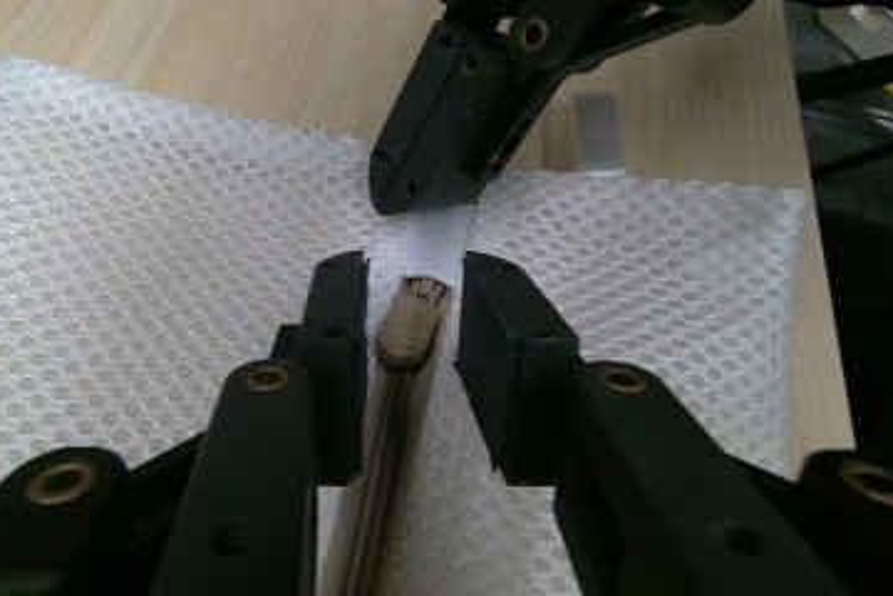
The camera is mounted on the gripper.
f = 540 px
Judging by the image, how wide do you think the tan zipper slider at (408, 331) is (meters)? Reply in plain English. About 0.011 m, judging by the image.
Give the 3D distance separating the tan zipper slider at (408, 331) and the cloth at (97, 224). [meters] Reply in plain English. It's about 0.077 m.
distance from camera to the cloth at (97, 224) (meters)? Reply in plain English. Roughly 0.126 m.
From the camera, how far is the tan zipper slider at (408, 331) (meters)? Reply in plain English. 0.115 m.
